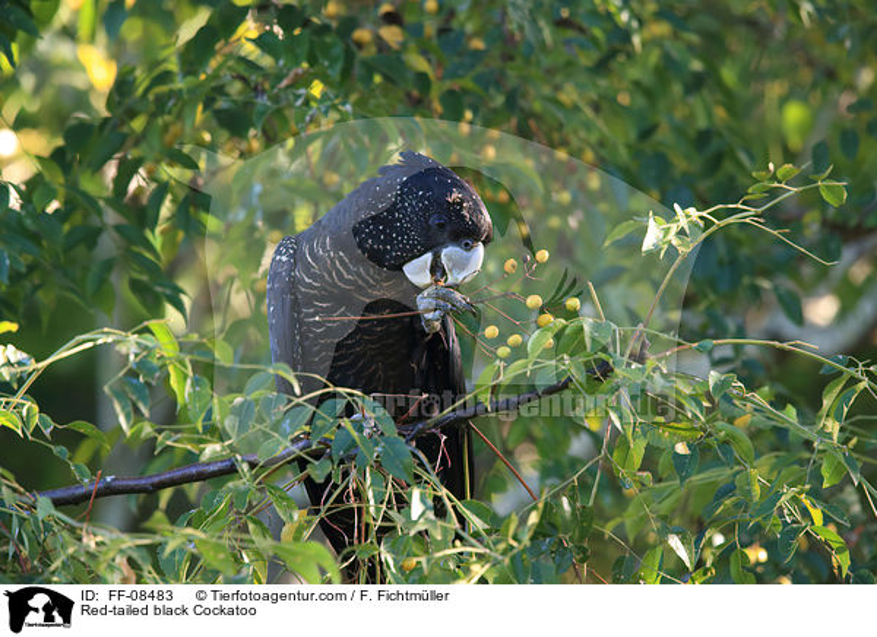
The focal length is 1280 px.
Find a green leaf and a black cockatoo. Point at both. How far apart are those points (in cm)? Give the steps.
Green leaf: pixel (173, 361), depth ≈ 104.7 cm
Black cockatoo: pixel (376, 281), depth ≈ 128.8 cm
Offset in the image plane ≈ 17.1 cm
Depth offset = 128.8 − 104.7 = 24.1 cm
Straight-line distance = √(offset in the image plane² + depth offset²) = √(17.1² + 24.1²) = 29.6 cm
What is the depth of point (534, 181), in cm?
124.3
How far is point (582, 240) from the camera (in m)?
1.29
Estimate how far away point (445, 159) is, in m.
1.20
